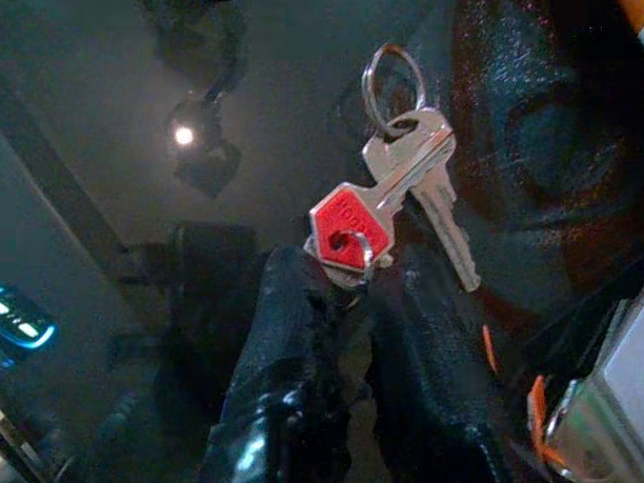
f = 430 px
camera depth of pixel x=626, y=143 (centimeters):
13.9
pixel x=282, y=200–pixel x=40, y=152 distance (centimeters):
5.6
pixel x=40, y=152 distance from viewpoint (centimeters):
9.4
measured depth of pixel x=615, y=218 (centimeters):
13.8
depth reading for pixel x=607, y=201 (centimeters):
13.7
